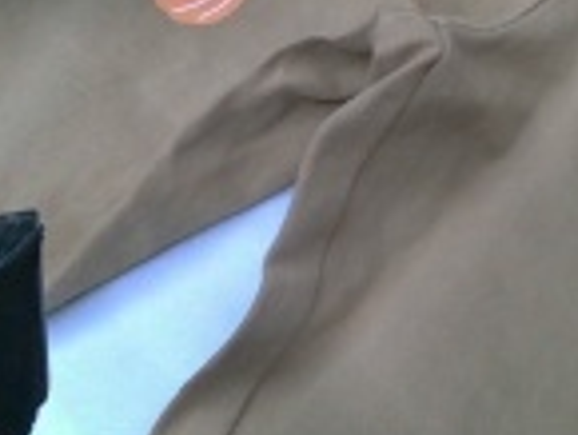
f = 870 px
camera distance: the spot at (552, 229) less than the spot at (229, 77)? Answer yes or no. yes
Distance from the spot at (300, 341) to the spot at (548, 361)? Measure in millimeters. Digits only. 45
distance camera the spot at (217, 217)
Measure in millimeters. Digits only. 183
